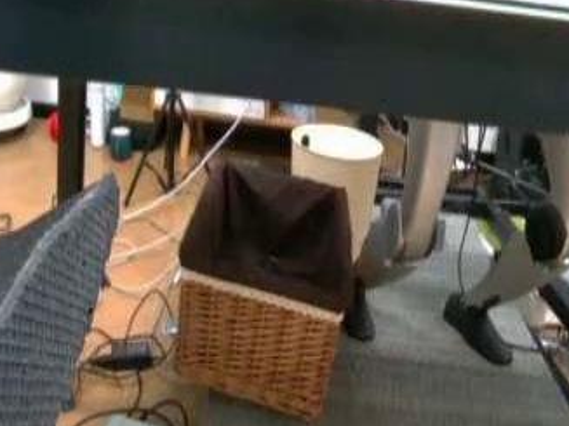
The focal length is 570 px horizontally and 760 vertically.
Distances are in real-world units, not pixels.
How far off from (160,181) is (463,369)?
1347 millimetres

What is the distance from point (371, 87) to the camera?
10.23 inches

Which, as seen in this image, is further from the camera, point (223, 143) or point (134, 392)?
point (223, 143)

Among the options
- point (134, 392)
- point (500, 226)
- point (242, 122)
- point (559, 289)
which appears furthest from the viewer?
point (242, 122)

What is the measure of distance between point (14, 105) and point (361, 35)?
244.9cm

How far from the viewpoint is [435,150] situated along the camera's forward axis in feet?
3.425

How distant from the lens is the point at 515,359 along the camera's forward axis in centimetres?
130.1

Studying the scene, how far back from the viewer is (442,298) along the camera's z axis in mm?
1493

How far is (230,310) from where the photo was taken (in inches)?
40.55

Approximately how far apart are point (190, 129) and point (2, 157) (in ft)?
2.453

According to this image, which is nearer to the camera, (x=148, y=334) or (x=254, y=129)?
(x=148, y=334)

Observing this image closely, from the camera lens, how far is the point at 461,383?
1.212m

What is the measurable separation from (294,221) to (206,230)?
32.4 centimetres

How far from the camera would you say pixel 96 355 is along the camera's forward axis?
1351 mm

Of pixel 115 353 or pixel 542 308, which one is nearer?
pixel 115 353

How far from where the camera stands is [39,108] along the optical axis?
8.752ft

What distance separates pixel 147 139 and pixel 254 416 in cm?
156.4

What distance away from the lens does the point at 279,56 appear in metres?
0.256

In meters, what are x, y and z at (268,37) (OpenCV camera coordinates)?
(-0.007, -0.060, 0.253)

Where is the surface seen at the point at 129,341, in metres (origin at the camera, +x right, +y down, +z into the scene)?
(-0.371, 0.231, 1.372)

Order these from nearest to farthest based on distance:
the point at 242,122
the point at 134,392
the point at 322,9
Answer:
the point at 322,9 → the point at 134,392 → the point at 242,122

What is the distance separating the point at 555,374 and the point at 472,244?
50.8 centimetres

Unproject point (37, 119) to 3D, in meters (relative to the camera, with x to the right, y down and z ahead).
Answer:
(-1.163, -0.335, 2.670)
